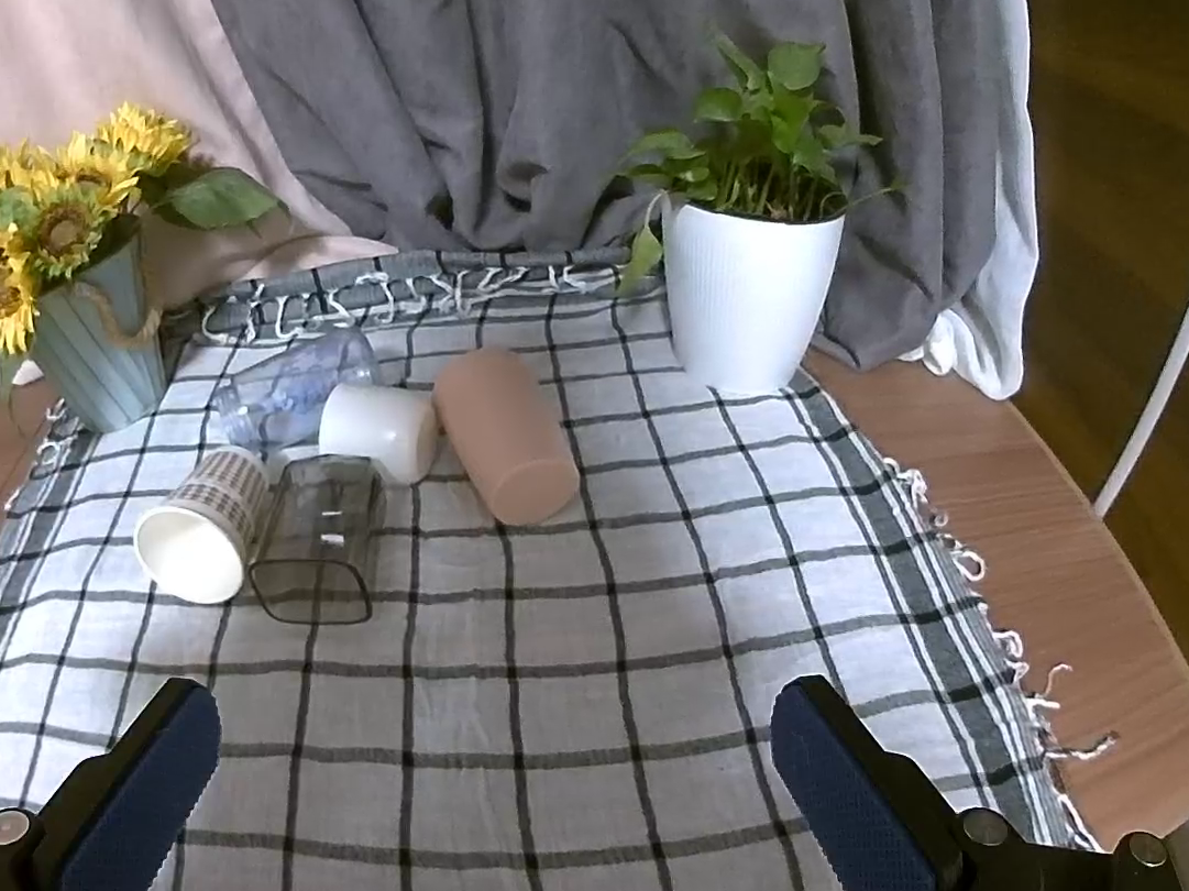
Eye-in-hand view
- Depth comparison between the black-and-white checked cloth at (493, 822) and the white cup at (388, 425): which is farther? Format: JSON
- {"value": "white cup"}
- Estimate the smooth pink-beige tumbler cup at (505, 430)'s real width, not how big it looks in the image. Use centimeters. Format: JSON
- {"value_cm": 6.8}
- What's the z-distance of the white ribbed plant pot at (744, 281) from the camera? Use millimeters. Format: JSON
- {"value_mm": 446}
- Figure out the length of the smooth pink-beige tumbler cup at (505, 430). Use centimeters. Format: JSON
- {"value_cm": 12.6}
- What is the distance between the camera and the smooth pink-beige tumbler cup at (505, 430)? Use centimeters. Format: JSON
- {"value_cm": 42.4}
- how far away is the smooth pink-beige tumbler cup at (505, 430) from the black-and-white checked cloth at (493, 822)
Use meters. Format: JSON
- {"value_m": 0.233}
